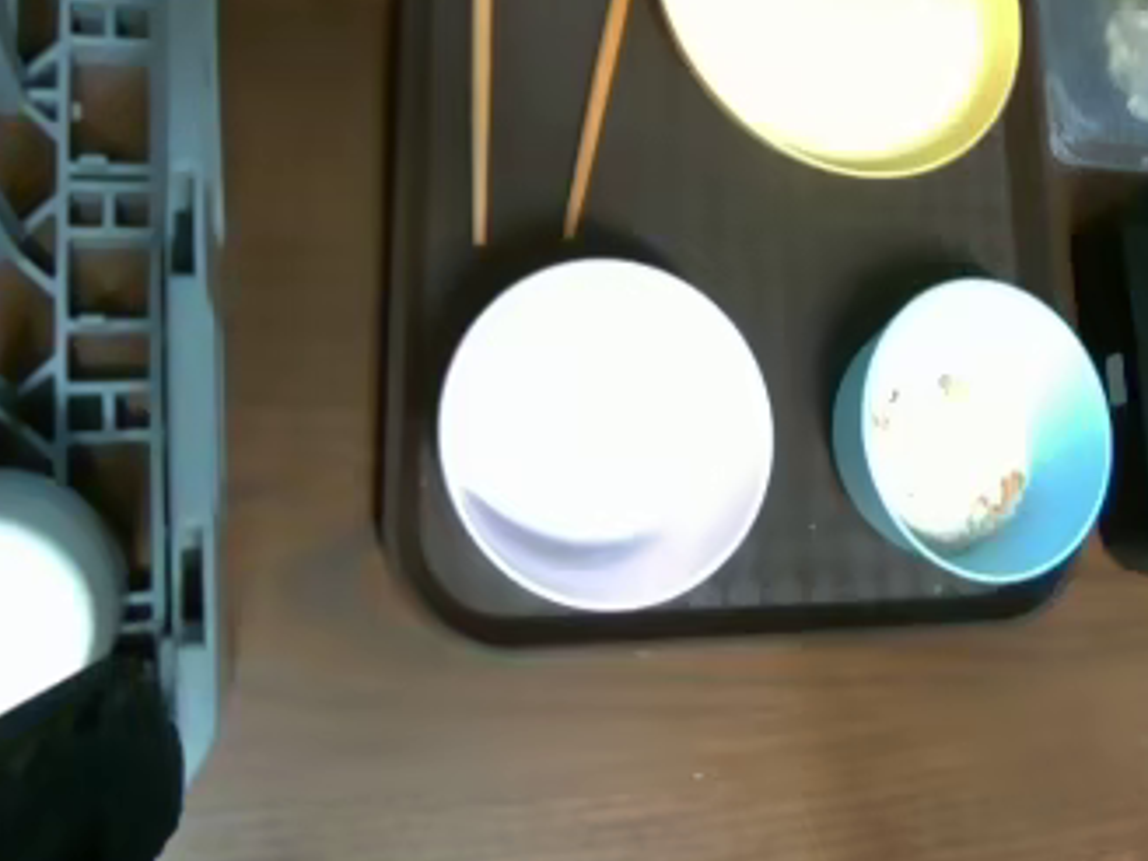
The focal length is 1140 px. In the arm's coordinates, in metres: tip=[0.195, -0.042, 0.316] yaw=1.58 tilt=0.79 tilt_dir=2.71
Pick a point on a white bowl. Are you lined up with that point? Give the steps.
White bowl: at (607, 421)
Spot straight below the gripper: (311, 611)
Gap right in the picture ≈ 0.100 m
Gap up in the picture ≈ 0.070 m
Picture right, in the arm's axes = (cos(yaw), sin(yaw)) = (cos(1.58), sin(1.58)) = (-0.009, 1.000)
Picture up, in the arm's axes = (-sin(yaw), cos(yaw)) = (-1.000, -0.009)
Move = gap right × picture right + gap up × picture up = 0.100 × (-0.009, 1.000) + 0.070 × (-1.000, -0.009) = (-0.071, 0.099) m
Target = tip + move = (0.195, -0.042) + (-0.071, 0.099) = (0.124, 0.057) m
Length of the move = √((-0.071)² + 0.099²) = 0.122 m
Lined up (within 0.02 m)? 0.122 ≥ 0.02, so no
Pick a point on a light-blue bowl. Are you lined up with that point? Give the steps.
Light-blue bowl: at (974, 327)
Spot straight below the gripper: (311, 611)
Gap right in the picture ≈ 0.257 m
Gap up in the picture ≈ 0.120 m
Picture right, in the arm's axes = (cos(yaw), sin(yaw)) = (cos(1.58), sin(1.58)) = (-0.009, 1.000)
Picture up, in the arm's axes = (-sin(yaw), cos(yaw)) = (-1.000, -0.009)
Move = gap right × picture right + gap up × picture up = 0.257 × (-0.009, 1.000) + 0.120 × (-1.000, -0.009) = (-0.122, 0.256) m
Target = tip + move = (0.195, -0.042) + (-0.122, 0.256) = (0.073, 0.214) m
Length of the move = √((-0.122)² + 0.256²) = 0.284 m
Lined up (within 0.02 m)? 0.284 ≥ 0.02, so no
